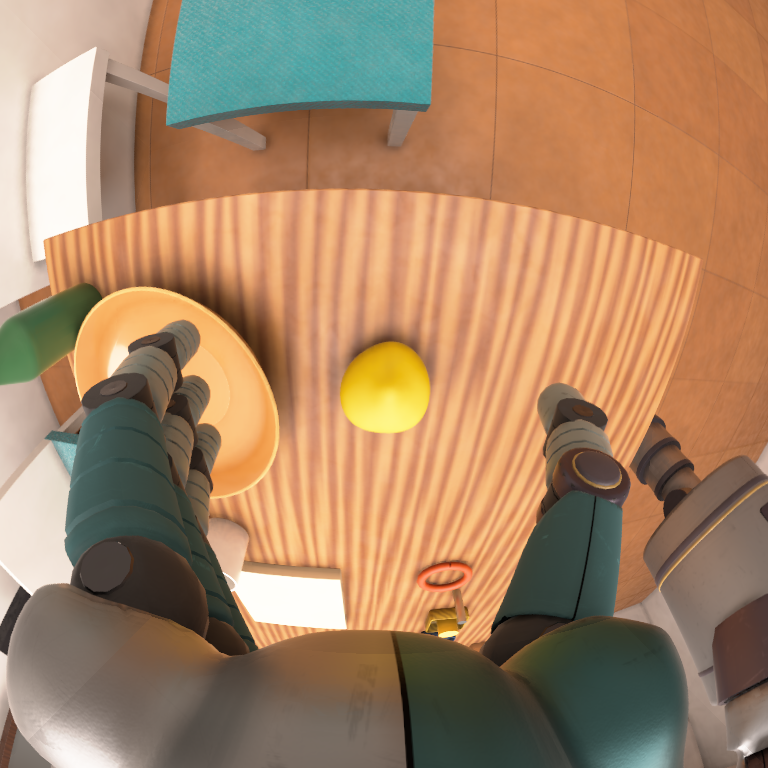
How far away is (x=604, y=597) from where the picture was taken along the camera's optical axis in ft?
0.232

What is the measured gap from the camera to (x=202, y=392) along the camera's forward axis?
190 millimetres

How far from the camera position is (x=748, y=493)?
34.7 centimetres

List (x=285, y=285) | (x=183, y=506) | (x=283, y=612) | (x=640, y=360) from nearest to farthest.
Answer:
(x=183, y=506) → (x=285, y=285) → (x=640, y=360) → (x=283, y=612)

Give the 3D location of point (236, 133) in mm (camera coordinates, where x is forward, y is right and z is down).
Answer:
(597, -342, -580)

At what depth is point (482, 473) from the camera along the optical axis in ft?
1.437

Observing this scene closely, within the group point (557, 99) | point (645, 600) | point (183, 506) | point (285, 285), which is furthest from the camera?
point (645, 600)

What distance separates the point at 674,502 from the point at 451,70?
128.8cm

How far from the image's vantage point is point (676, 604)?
0.392 meters

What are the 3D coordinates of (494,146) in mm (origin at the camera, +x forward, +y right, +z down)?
(828, 333, -716)

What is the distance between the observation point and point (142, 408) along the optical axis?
94mm

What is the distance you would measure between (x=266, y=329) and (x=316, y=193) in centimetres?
14.2

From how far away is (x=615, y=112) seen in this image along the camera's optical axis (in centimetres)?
72.4

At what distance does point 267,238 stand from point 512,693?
33.5cm

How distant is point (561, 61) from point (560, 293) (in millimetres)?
1081

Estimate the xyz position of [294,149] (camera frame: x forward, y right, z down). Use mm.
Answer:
(821, -262, -686)

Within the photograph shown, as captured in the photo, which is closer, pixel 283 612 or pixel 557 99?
pixel 283 612

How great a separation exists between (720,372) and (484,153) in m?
1.730

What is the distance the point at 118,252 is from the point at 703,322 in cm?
199.0

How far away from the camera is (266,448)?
0.348 metres

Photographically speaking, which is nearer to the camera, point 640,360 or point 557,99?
point 640,360

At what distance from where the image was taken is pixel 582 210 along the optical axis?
0.916 m
